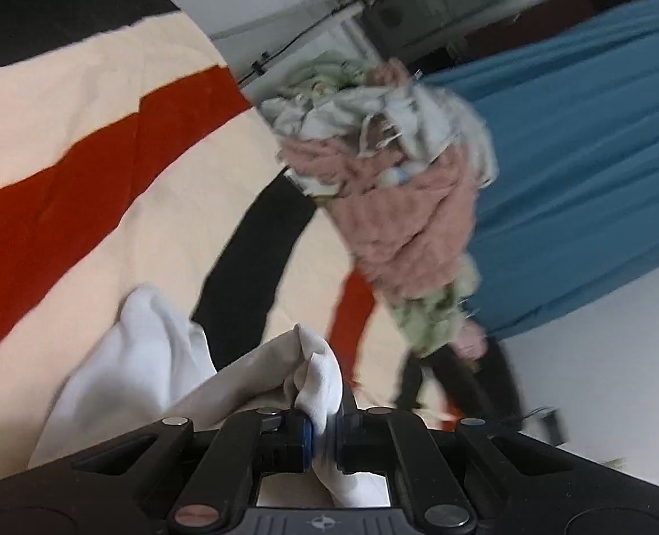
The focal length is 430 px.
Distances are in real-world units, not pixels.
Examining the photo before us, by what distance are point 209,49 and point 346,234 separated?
695 millimetres

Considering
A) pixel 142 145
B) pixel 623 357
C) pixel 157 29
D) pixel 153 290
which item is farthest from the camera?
pixel 623 357

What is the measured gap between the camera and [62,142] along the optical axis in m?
0.290

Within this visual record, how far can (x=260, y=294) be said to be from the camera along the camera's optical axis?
0.476 meters

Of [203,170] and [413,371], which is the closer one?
[203,170]

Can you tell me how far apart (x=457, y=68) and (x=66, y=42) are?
1483 mm

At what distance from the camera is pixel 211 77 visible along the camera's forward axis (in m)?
0.554

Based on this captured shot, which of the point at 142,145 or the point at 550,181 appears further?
the point at 550,181

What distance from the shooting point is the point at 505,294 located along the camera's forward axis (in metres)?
2.043

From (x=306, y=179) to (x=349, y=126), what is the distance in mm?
213

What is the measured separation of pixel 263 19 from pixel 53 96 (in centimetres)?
119.1

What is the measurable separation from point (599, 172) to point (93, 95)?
196.0 centimetres

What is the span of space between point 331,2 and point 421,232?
2.754 feet

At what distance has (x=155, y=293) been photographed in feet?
1.055

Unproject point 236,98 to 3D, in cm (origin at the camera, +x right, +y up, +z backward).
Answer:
(-14.0, 25.8, -60.0)

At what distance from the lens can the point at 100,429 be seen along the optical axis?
0.721 feet

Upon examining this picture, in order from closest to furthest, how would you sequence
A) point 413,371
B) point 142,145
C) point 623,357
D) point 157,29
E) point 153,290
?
point 153,290 → point 142,145 → point 157,29 → point 413,371 → point 623,357

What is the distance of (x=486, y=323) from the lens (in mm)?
2160

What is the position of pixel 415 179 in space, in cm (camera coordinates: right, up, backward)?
(25.5, 26.1, -121.9)

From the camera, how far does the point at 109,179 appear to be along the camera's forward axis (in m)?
0.329

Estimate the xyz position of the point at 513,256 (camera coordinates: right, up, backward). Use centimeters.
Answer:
(89.0, 6.2, -192.3)

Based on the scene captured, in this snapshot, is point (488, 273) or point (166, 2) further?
point (488, 273)

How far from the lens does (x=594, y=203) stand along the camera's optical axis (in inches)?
67.95
